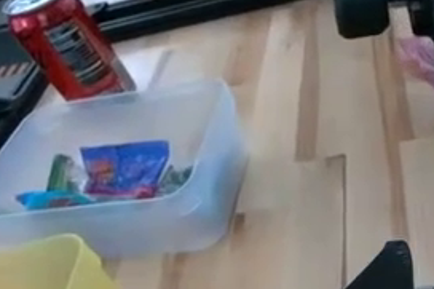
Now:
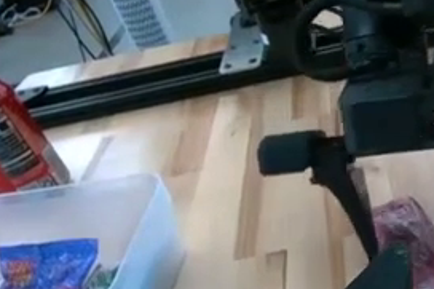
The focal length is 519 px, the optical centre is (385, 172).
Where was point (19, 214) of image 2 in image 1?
[98, 119]
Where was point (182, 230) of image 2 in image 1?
[245, 135]
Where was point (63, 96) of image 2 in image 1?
[122, 12]
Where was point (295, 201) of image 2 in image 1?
[352, 110]
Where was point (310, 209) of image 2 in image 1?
[367, 118]
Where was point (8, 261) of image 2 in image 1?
[91, 160]
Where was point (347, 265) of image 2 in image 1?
[404, 169]
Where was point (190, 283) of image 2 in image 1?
[256, 182]
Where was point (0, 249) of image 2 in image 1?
[84, 150]
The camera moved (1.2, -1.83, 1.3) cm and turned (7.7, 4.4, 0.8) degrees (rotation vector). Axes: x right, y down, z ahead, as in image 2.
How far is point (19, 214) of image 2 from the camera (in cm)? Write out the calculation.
Same point in image 1: (98, 119)
Lens distortion: too large to triangulate
Estimated depth: about 41.3 cm
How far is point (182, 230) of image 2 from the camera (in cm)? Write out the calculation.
Same point in image 1: (245, 135)
Lens distortion: small
Corrected for the turn = (245, 135) rotated by (-7.7, -4.4, -0.8) degrees = (201, 207)
Disparity in y = 207 - 230 = -23 px
Pixels from centre = 207 - 172 = 35 px
Depth = (focal length * move down - pixels from centre * move ahead) / disparity = (519 * (-1.83) - 35 * 1.3) / (-23) = (-949.77 - 45.5) / (-23) = -995.27 / (-23) = 43.3 cm
